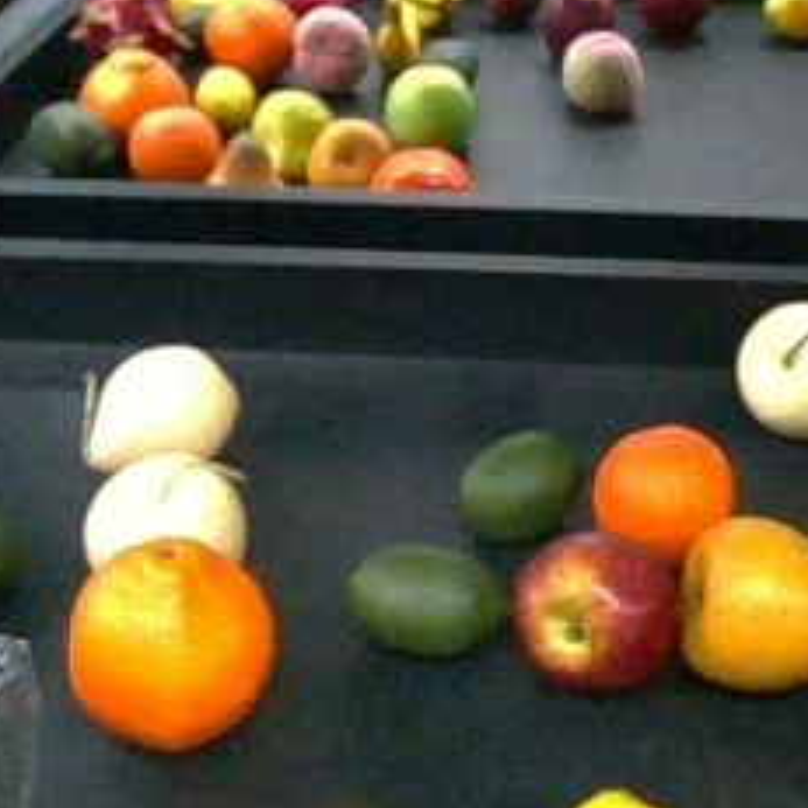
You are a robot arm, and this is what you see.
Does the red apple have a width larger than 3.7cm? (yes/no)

Yes.

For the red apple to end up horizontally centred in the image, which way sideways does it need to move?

Left.

